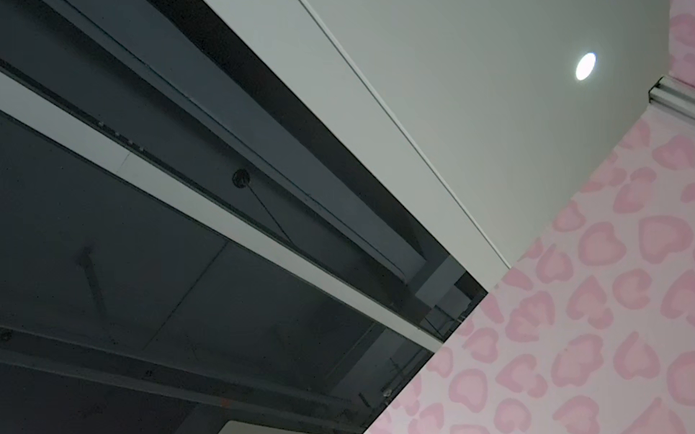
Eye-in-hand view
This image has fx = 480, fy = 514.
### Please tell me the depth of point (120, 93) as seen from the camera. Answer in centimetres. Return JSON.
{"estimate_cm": 217.3}

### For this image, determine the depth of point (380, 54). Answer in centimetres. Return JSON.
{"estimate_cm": 185.0}

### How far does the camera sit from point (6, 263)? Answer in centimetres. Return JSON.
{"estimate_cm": 228.7}

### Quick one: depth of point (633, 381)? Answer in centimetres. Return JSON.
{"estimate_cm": 65.5}

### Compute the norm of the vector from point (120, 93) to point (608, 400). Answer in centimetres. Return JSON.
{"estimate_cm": 213.7}

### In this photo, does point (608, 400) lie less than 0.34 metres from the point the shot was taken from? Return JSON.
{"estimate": false}

